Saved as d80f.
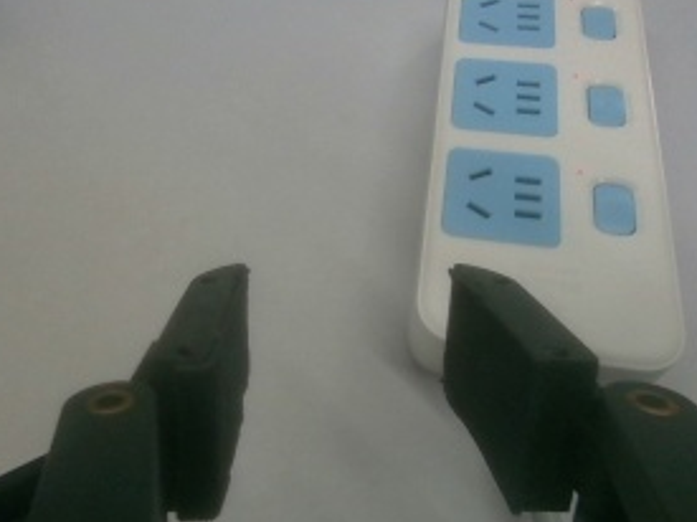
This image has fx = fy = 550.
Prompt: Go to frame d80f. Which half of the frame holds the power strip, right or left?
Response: right

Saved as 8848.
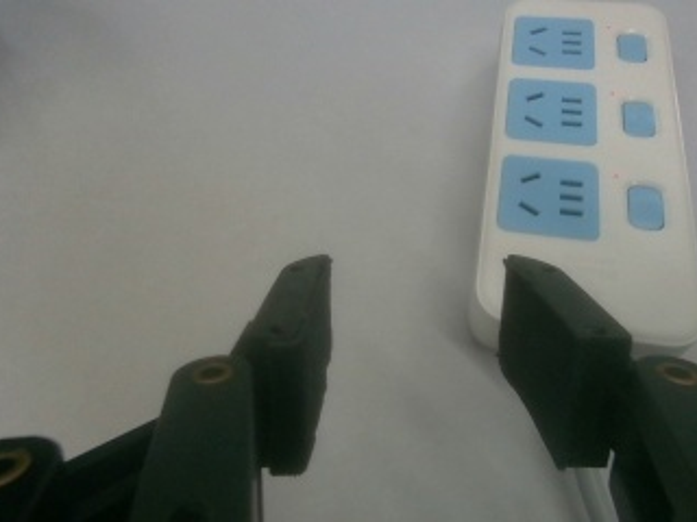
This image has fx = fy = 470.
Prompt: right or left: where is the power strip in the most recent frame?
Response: right

